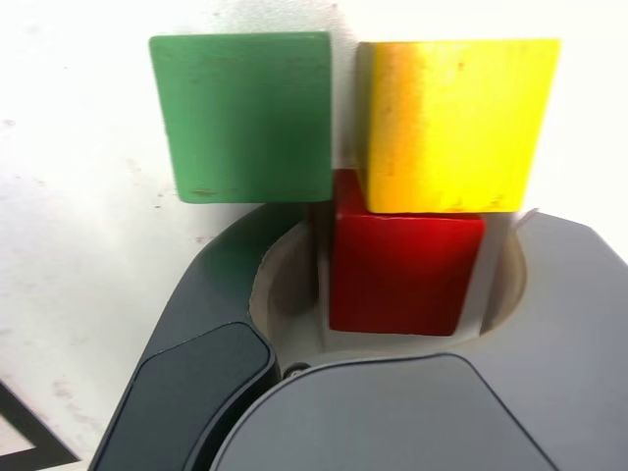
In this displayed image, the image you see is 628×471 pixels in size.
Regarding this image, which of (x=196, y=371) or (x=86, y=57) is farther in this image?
(x=86, y=57)

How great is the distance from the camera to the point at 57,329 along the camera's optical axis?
0.554 feet

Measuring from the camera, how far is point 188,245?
0.148m

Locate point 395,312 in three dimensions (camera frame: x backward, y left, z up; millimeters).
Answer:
(-116, -26, -23)

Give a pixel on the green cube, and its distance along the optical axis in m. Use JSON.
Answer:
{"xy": [245, 112], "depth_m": 0.088}

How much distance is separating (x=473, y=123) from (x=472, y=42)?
0.018 meters

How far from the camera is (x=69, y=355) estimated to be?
17.6cm

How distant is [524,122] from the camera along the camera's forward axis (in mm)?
91

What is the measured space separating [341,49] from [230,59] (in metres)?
0.046

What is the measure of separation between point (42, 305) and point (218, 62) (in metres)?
0.141

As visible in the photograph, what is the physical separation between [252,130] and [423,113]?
1.60 inches

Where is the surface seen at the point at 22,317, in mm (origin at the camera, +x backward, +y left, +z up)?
(-166, 127, -36)

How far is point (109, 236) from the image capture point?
0.147m

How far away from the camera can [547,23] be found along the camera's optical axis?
4.39 inches

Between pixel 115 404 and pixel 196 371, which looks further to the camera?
pixel 115 404

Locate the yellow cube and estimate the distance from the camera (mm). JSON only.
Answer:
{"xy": [456, 124], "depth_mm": 92}

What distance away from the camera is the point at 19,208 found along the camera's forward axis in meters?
0.142

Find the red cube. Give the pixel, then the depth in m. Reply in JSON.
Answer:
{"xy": [402, 270], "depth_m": 0.110}

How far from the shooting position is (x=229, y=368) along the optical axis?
0.067 m

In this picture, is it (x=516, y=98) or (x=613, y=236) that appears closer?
(x=516, y=98)
